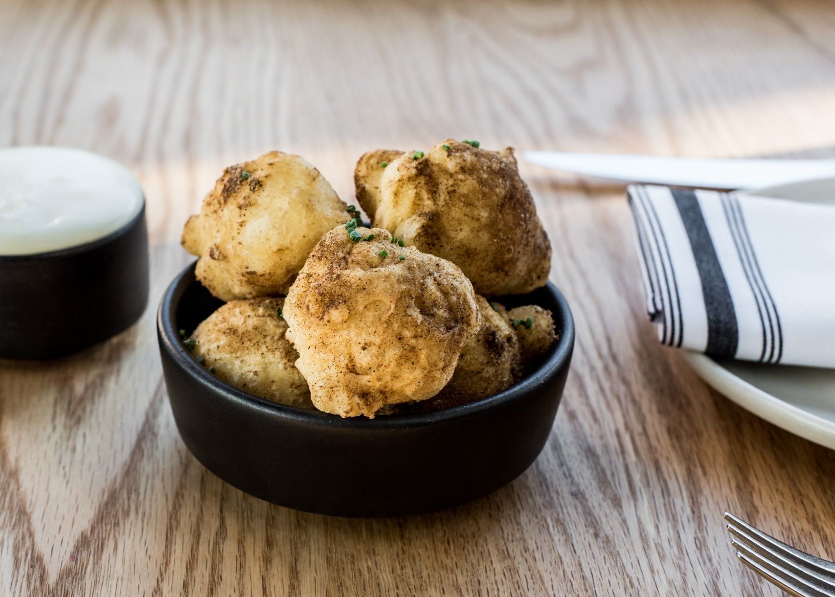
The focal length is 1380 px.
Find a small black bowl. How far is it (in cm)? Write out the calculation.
Location: (357, 445)
Endpoints: (173, 415), (544, 442)
Size in the image = sqrt((544 - 173)**2 + (442 - 415)**2) = 372 px
Real size ~ 11.2 cm
Depth = focal length * real size / size in the image = 1380 * 11.2 / 372 = 41.5 cm
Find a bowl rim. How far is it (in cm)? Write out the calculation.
Location: (337, 421)
Endpoints: (160, 347), (558, 374)
Size in the image = sqrt((558 - 160)**2 + (374 - 347)**2) = 399 px
Real size ~ 12.0 cm
Depth = focal length * real size / size in the image = 1380 * 12.0 / 399 = 41.5 cm
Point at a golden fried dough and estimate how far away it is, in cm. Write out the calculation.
Location: (377, 321)
Endpoints: (287, 335), (478, 307)
Size in the image = sqrt((478 - 287)**2 + (335 - 307)**2) = 193 px
Real size ~ 5.6 cm
Depth = focal length * real size / size in the image = 1380 * 5.6 / 193 = 40.0 cm
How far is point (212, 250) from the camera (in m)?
0.448
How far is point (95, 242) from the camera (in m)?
0.498
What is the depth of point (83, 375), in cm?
51.5
